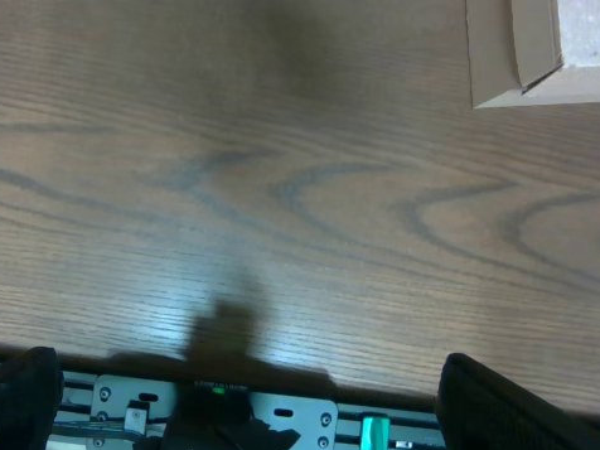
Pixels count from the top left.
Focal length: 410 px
The in-plane displacement between the gripper axis and the tan cardboard box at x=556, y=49 amounts to 20.2 centimeters to the right and 6.0 centimeters up.
Measured along the approach axis, the fingertips are short of the tan cardboard box by 21.9 centimeters.
